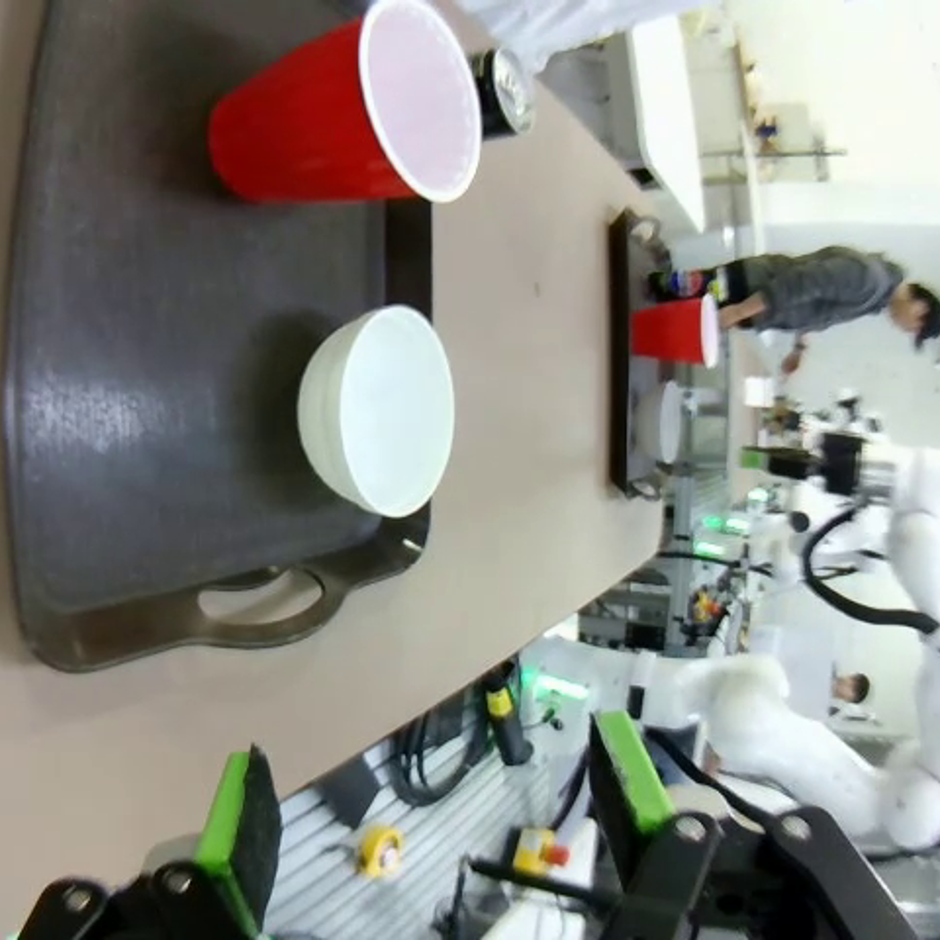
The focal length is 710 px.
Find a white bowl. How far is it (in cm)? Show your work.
Location: (376, 386)
Endpoints: (376, 312), (376, 512)
Apparent size = 512 - 312 = 200 px
Real size ~ 10.1 cm
Distance from the camera = focal length * real size / apparent size = 710 * 10.1 / 200 = 35.9 cm
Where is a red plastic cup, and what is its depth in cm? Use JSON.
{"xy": [369, 112], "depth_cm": 24.7}
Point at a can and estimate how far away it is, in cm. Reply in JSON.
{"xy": [508, 87], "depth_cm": 40.0}
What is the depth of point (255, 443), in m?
0.364
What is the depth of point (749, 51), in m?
3.708
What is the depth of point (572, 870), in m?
1.102
